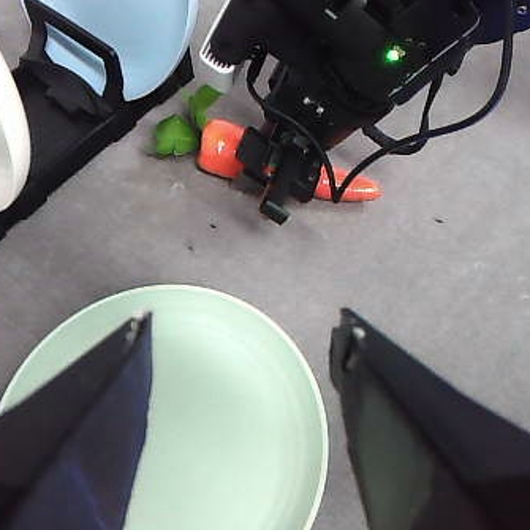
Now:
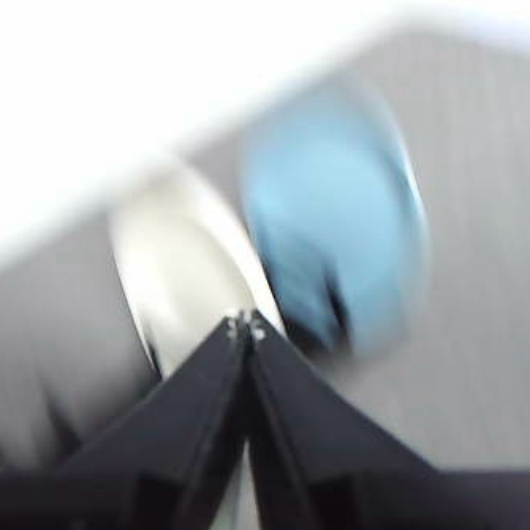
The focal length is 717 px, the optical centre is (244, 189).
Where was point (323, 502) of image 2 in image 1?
on the gripper
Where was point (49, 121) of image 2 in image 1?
out of view
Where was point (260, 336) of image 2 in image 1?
on the gripper
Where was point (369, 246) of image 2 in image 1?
[150, 1]
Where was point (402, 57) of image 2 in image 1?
out of view
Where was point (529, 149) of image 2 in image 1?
out of view
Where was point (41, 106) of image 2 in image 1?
out of view
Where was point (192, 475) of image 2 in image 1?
on the gripper
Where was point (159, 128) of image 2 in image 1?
out of view
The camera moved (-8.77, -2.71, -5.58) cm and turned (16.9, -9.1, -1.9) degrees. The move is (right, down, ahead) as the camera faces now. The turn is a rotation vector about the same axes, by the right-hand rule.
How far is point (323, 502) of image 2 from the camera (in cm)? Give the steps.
In image 1: it moves with the camera, so can't triangulate
Depth ≈ 6.7 cm
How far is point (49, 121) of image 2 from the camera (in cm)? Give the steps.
In image 1: out of view, so can't triangulate
Depth ≈ 83.9 cm
